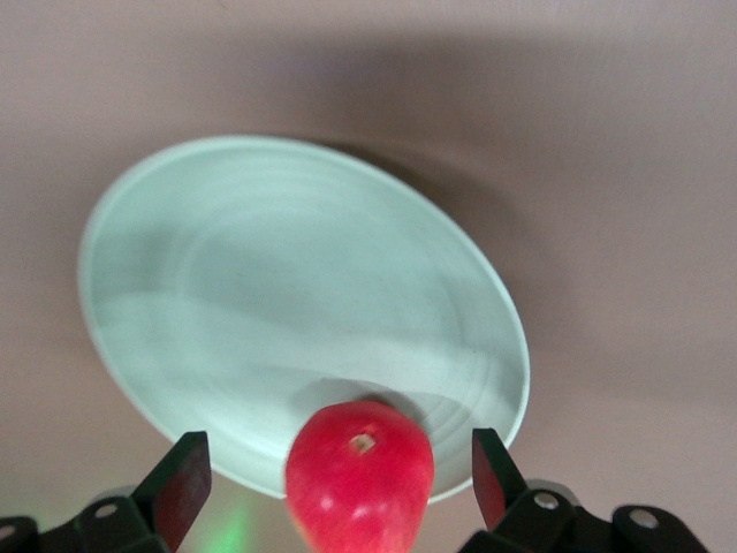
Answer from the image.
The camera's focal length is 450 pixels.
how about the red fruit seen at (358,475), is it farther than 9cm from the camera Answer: yes
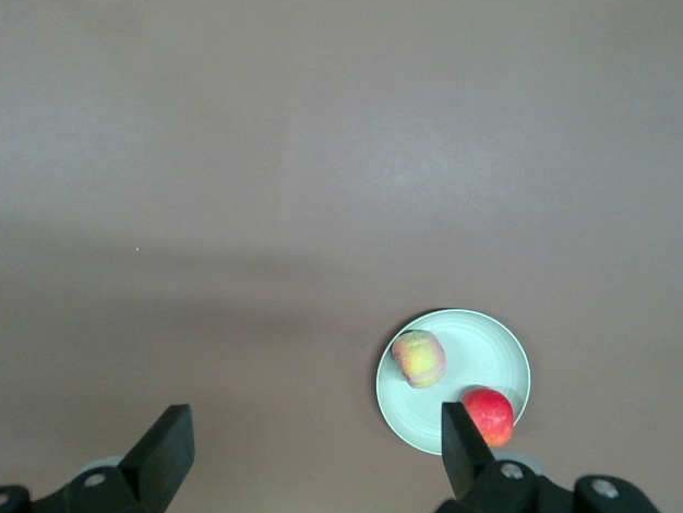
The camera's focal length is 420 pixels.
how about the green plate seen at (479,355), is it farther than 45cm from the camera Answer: yes
